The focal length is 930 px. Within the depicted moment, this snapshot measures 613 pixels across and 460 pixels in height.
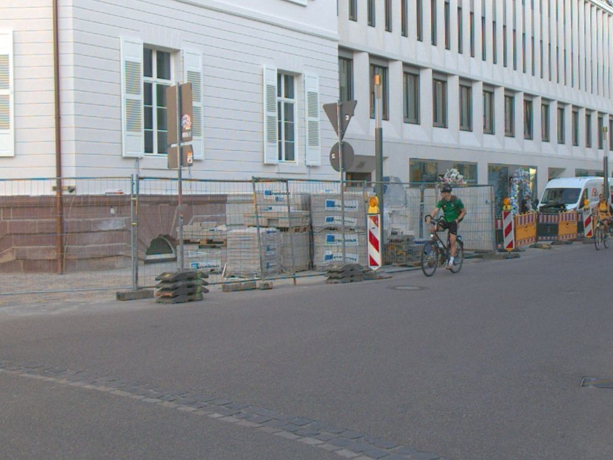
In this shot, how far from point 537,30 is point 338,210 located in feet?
100

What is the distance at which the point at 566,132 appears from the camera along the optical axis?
171ft

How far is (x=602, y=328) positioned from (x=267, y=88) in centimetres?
1680

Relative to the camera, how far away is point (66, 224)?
2130cm

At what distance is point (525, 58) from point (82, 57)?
30.7 meters

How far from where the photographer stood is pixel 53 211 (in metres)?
21.4

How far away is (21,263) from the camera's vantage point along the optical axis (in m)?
21.5

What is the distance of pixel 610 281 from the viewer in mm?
17465

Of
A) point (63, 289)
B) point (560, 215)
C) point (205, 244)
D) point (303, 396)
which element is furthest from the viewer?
point (560, 215)

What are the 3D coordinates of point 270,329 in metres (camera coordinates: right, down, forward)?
(-0.44, 1.17, 11.57)

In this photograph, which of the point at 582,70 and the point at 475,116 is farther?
the point at 582,70

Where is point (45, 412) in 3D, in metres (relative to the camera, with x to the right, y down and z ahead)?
(-1.98, 1.32, 7.18)

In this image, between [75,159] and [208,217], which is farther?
[208,217]

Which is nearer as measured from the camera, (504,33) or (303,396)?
(303,396)

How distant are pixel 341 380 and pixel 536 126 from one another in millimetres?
41616

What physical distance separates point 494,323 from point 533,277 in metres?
6.62

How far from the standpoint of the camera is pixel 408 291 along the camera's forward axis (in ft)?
52.1

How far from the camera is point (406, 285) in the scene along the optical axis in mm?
16812

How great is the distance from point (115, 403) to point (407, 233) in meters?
19.7

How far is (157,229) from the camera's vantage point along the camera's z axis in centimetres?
2337

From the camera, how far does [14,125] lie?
21325mm

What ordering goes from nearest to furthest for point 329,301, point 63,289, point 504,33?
point 329,301
point 63,289
point 504,33

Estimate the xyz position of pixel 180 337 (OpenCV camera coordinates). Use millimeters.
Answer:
(-1445, 1174, 10795)
